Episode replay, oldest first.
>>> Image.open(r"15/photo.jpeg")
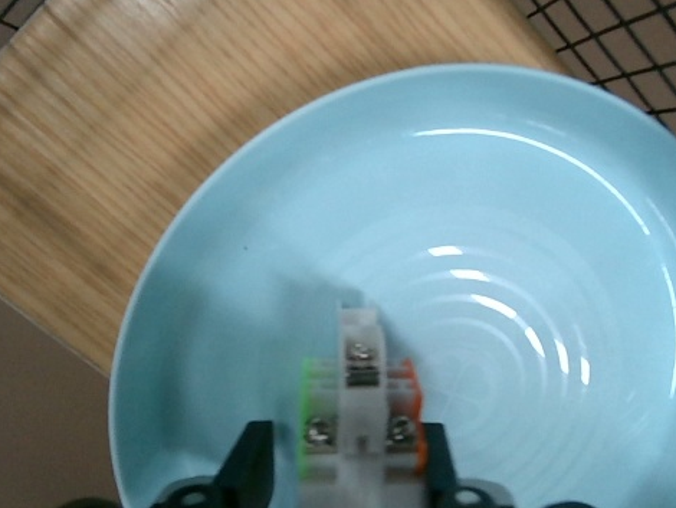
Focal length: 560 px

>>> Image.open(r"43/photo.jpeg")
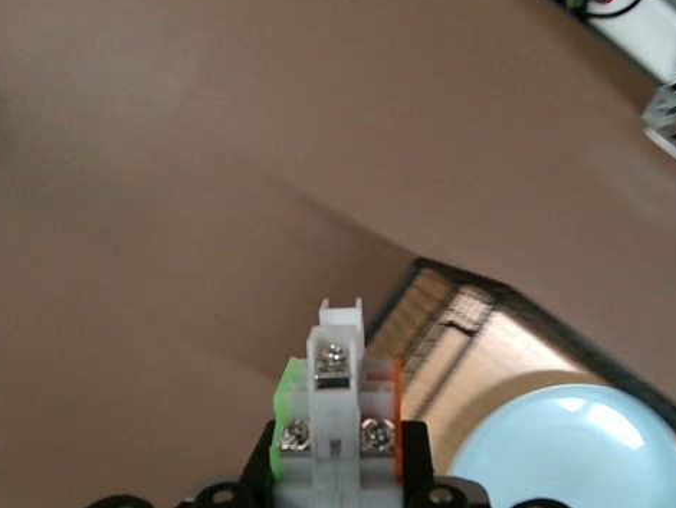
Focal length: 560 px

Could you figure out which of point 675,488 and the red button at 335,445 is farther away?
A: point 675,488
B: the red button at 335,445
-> A
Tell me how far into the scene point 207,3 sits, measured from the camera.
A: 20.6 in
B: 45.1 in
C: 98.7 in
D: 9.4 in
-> A
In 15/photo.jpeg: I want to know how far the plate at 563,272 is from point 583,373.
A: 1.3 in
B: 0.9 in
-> A
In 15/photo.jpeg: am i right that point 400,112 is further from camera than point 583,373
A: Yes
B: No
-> B
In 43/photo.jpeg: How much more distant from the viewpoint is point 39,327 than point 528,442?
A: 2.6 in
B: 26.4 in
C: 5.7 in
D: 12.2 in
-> C
